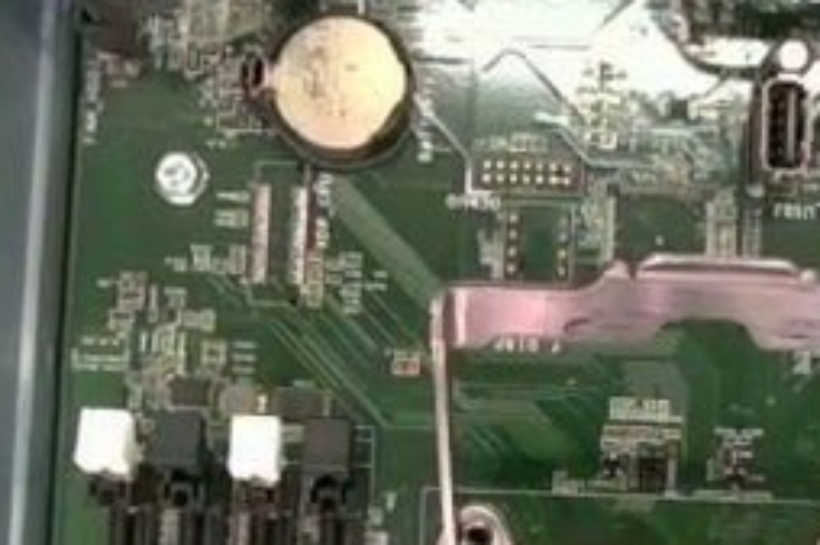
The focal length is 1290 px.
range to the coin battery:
18.7 cm
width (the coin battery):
2.1 cm
